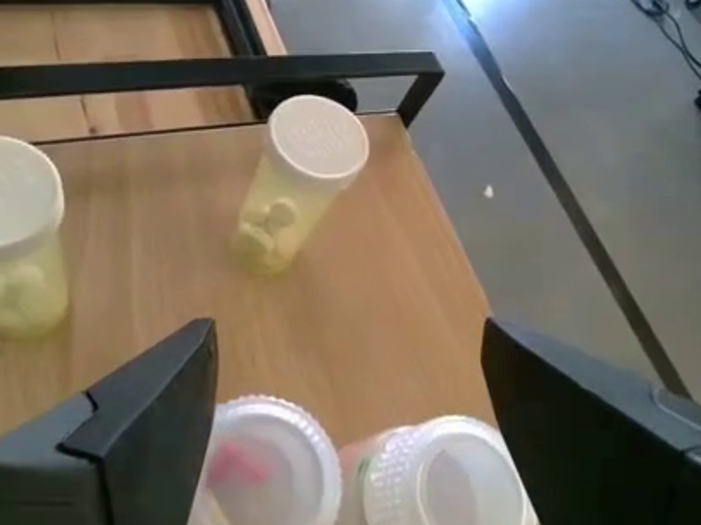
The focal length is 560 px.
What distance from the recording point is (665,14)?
265.2 centimetres

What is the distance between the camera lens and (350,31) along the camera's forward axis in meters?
1.825

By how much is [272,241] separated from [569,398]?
109 mm

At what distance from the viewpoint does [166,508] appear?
7.6 cm

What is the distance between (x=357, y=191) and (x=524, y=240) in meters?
1.560

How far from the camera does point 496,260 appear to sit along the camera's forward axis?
1616mm

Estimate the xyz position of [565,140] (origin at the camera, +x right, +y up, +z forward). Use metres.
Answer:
(0.739, 0.424, 1.974)

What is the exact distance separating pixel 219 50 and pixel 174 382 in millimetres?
387

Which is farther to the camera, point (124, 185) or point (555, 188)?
point (555, 188)

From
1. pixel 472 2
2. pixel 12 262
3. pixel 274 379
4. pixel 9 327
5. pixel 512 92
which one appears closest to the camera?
pixel 12 262

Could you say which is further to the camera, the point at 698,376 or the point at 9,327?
the point at 698,376

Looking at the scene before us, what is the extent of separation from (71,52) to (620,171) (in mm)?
1998

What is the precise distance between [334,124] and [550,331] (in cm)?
154.5

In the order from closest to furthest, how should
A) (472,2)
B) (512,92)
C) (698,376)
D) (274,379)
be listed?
(274,379) < (698,376) < (512,92) < (472,2)

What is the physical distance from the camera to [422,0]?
2.045m

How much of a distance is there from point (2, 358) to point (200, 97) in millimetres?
287

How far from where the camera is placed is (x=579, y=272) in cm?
171.4

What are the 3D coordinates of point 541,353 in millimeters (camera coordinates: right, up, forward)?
(30, -14, 90)

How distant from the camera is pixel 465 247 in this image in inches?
62.87

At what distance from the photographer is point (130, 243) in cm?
17.5

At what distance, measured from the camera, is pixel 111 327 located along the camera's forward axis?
16.3 centimetres

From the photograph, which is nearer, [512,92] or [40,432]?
[40,432]

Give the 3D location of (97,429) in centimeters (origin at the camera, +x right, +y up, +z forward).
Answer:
(-2.9, -1.9, 6.2)
